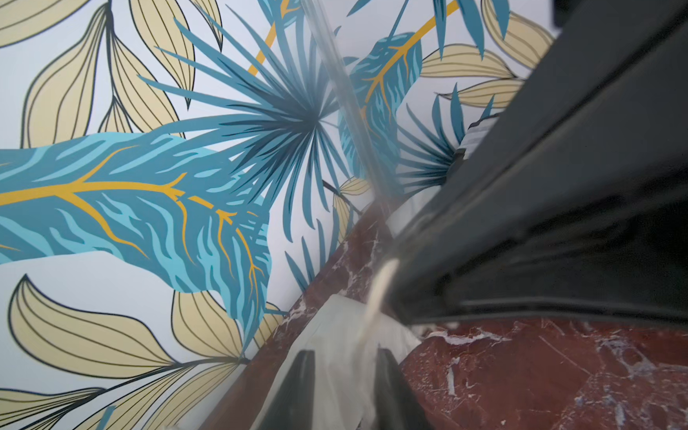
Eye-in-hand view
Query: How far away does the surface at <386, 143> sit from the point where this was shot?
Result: That's 715 mm.
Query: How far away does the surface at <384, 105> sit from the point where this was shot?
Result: That's 646 mm.
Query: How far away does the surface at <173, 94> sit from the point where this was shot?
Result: That's 411 mm.
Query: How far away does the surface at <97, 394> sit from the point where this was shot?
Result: That's 365 mm.
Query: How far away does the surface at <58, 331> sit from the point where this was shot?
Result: That's 332 mm.
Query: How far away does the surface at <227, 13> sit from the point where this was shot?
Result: That's 463 mm.
